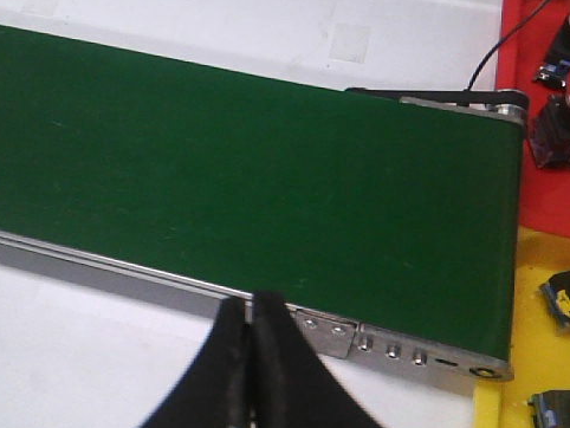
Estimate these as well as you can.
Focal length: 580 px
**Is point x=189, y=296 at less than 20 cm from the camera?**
no

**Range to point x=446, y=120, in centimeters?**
about 37.2 cm

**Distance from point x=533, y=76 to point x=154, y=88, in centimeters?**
about 29.9 cm

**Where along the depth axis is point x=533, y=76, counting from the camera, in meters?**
about 0.473 m

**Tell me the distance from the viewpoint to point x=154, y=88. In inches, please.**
about 15.0 in

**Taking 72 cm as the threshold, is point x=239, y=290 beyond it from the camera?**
no

